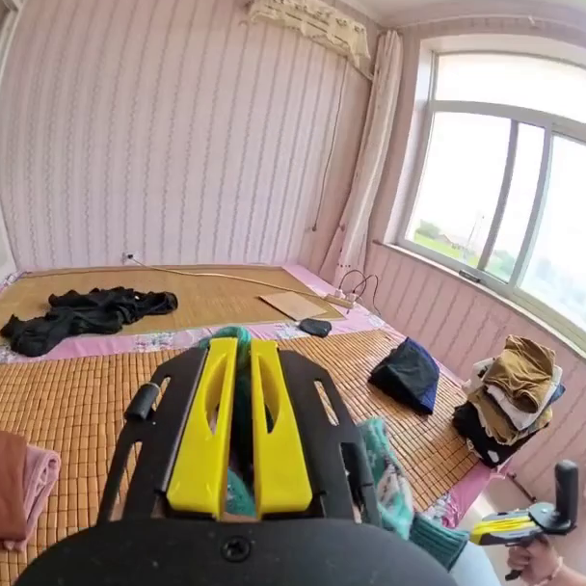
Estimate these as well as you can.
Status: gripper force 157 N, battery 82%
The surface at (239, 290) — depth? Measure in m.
1.59 m, roughly.

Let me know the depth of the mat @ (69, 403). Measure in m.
About 0.55 m.

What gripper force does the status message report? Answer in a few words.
157 N

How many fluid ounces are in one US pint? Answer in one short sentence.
There are 16 US fluid ounces in one US pint.

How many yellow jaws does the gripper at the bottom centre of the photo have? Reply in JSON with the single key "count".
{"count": 2}

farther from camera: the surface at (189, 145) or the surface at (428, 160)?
The surface at (428, 160) is farther.

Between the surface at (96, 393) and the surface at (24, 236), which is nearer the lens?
The surface at (96, 393) is closer to the camera.

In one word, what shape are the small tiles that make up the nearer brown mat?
Rectangular

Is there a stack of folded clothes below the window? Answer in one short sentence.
Yes, there is a stack of folded clothes below the window.

